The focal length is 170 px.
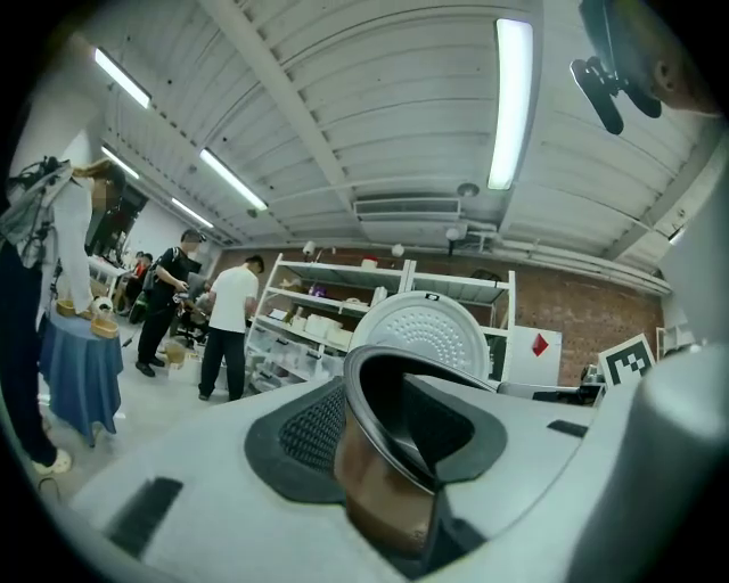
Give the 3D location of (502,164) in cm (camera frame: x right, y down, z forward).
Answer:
(95.6, -92.3, 89.2)

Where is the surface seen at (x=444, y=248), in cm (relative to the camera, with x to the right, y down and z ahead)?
(99.3, -57.8, 217.3)

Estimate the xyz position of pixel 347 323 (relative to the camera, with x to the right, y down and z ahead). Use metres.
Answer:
(-0.307, 0.438, 2.301)

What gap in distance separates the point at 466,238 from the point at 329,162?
1.911m

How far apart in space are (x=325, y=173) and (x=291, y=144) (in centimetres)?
57.9

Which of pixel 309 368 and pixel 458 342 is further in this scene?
pixel 309 368

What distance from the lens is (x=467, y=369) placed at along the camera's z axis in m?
0.284

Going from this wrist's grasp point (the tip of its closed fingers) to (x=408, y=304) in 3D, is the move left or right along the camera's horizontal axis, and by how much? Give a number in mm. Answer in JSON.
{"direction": "right", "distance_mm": 67}

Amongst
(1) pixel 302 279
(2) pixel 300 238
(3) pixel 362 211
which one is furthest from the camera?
(2) pixel 300 238

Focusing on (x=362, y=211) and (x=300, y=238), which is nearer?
(x=362, y=211)

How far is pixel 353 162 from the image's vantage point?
5.420ft

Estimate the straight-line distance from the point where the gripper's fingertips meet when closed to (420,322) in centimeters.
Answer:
23.5

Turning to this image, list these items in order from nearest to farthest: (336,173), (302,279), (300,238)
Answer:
(336,173), (302,279), (300,238)

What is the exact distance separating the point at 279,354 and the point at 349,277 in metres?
1.226

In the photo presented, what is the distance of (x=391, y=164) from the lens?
157.9 centimetres

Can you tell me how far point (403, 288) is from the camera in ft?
5.297

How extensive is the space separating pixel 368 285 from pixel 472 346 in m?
1.993

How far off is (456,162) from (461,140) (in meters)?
0.235

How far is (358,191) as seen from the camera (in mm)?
2087

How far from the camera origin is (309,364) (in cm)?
161.3

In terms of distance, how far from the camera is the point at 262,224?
3.396 m

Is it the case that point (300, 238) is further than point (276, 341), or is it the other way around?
point (300, 238)

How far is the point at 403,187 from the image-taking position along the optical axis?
184.2 centimetres

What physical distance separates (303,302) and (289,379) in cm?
104.8

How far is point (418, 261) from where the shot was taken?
2.398 m

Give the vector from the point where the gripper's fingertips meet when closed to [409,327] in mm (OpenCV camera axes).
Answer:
(67, 16, 216)

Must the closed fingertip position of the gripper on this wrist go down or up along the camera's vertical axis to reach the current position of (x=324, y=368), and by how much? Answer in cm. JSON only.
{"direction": "down", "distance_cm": 68.6}
